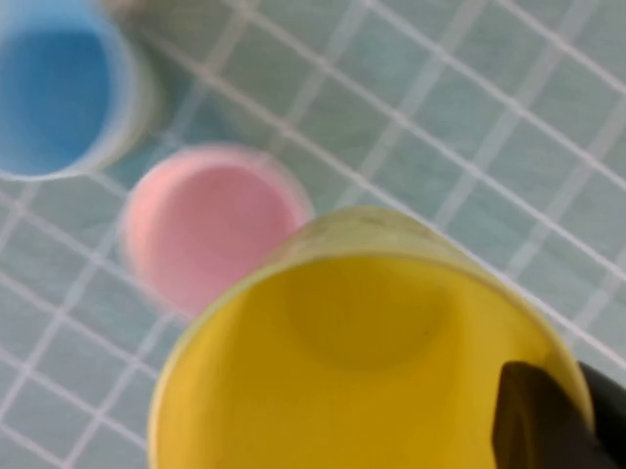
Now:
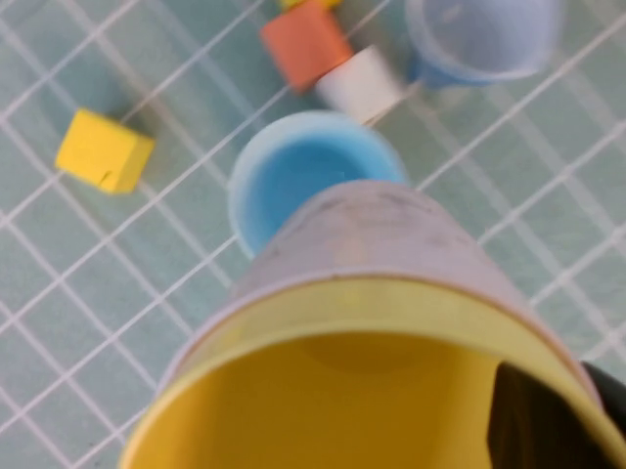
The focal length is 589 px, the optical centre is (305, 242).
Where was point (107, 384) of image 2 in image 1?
out of view
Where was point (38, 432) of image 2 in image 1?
out of view
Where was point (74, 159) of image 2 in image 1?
out of view
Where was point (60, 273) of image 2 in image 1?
out of view
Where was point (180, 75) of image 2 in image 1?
out of view
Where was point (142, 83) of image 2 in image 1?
out of view
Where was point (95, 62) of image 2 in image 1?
out of view
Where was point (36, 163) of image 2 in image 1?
out of view
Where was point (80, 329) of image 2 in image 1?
out of view
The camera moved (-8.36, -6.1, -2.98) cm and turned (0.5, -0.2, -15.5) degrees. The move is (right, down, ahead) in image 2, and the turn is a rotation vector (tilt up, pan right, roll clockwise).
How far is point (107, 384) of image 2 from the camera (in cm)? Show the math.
Same point in image 1: out of view, so can't triangulate
Depth by eye ≈ 37.1 cm
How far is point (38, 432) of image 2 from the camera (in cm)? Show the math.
Same point in image 1: out of view, so can't triangulate
Depth by eye ≈ 37.7 cm
